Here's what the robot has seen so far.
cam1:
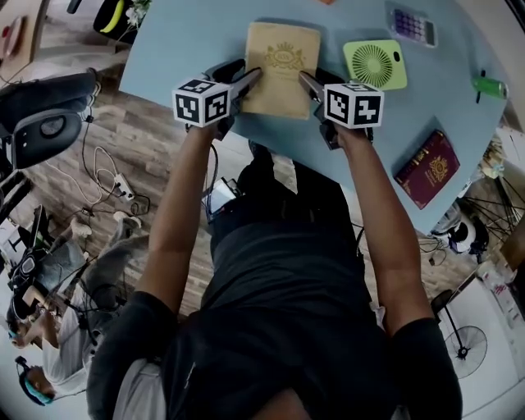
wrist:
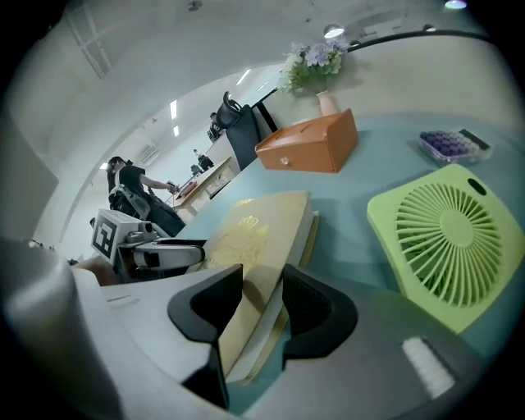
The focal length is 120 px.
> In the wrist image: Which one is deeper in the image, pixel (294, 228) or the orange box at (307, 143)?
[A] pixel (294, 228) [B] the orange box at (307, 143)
B
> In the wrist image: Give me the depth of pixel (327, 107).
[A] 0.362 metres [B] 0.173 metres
A
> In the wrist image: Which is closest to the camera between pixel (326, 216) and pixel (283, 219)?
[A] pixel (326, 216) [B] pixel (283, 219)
B
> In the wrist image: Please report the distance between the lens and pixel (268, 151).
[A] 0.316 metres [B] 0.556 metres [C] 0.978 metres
A
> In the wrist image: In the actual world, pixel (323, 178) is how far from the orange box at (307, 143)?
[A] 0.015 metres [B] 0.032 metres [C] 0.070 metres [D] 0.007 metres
C
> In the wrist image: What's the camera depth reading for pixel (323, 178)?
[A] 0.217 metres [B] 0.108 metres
A
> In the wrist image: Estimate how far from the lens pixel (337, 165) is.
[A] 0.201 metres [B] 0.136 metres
A
